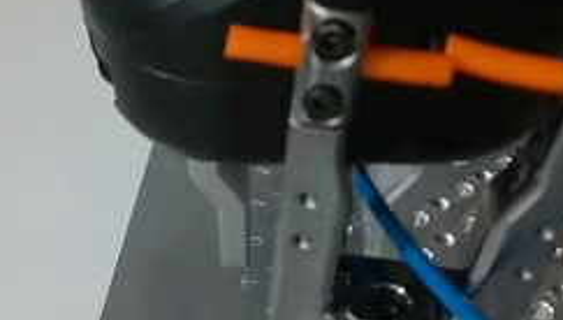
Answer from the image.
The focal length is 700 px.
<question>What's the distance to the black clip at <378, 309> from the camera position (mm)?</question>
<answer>approx. 99 mm</answer>
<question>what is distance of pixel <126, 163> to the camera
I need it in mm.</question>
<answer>approx. 298 mm</answer>
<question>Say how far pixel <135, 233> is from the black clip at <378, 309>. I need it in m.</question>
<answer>approx. 0.180 m</answer>
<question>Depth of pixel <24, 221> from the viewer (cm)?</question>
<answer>approx. 26.9 cm</answer>
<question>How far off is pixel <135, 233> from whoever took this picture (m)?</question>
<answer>approx. 0.265 m</answer>
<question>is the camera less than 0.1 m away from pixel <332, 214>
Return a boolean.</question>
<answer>true</answer>
